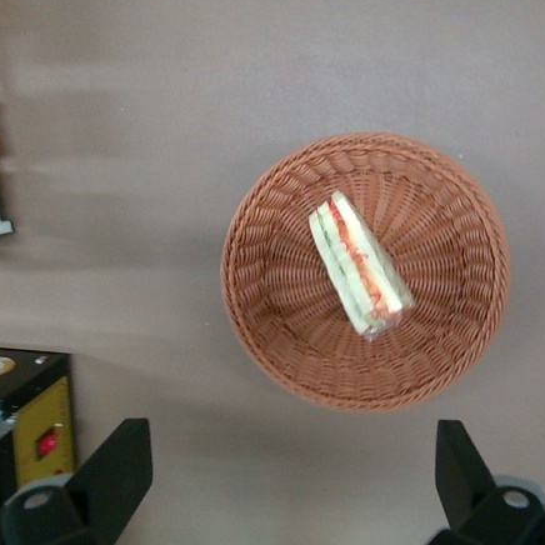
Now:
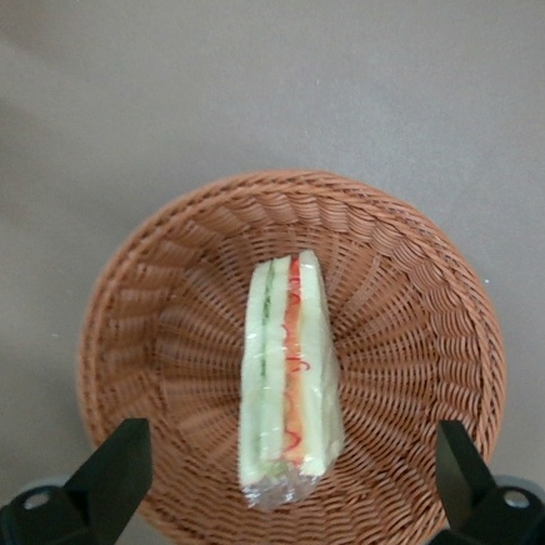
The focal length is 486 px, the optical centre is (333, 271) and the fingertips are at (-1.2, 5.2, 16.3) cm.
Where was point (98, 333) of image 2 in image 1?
[235, 301]
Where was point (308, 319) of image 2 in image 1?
[354, 230]
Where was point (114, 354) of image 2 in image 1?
[250, 312]
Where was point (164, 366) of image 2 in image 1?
[282, 309]
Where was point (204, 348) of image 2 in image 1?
[301, 285]
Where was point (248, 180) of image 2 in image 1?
[279, 166]
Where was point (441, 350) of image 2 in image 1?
[450, 214]
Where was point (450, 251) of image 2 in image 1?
[421, 148]
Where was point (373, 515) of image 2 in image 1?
[456, 339]
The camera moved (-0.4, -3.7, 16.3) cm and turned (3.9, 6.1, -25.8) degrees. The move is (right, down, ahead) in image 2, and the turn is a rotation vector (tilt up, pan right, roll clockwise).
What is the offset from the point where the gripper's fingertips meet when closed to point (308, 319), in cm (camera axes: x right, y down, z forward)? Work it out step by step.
In image 1: (354, 230)
Lens distortion: small
Corrected for the turn = (354, 230) rotated by (-3.9, -6.1, 25.8) degrees = (312, 264)
Disparity in y = 264 - 319 = -55 px
Pixels from centre = 264 - 271 = -7 px
Depth = (focal length × move down - pixels from centre × move ahead) / disparity = (486 × (-3.7) - (-7) × 16.3) / (-55) = (-1798.2 - (-114.1)) / (-55) = -1684.1 / (-55) = 30.6 cm
Right of the camera = (x - centre x) × depth / focal length = (308 - 333) × 30.6 / 486 = -1.6 cm
Down from the camera = (y - centre y) × depth / focal length = (319 - 271) × 30.6 / 486 = 3.0 cm
Offset = (right, down, depth) - fingertips = (-1.6, 3.0, 30.6) - (-1.2, 5.2, 16.3) = (-0.4, -2.2, 14.3) cm
If I closed now, would that point be between the fingertips? no
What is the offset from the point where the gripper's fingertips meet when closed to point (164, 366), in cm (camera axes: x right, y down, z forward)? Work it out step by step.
In image 1: (282, 309)
Lens distortion: small
Corrected for the turn = (282, 309) rotated by (-3.9, -6.1, 25.8) degrees = (211, 304)
Disparity in y = 304 - 366 = -62 px
Pixels from centre = 304 - 271 = 33 px
Depth = (focal length × move down - pixels from centre × move ahead) / disparity = (486 × (-3.7) - 33 × 16.3) / (-62) = (-1798.2 - 537.9) / (-62) = -2336.1 / (-62) = 37.7 cm
Right of the camera = (x - centre x) × depth / focal length = (164 - 333) × 37.7 / 486 = -13.1 cm
Down from the camera = (y - centre y) × depth / focal length = (366 - 271) × 37.7 / 486 = 7.4 cm
Offset = (right, down, depth) - fingertips = (-13.1, 7.4, 37.7) - (-1.2, 5.2, 16.3) = (-11.9, 2.2, 21.4) cm
If I closed now, would that point be between the fingertips? no
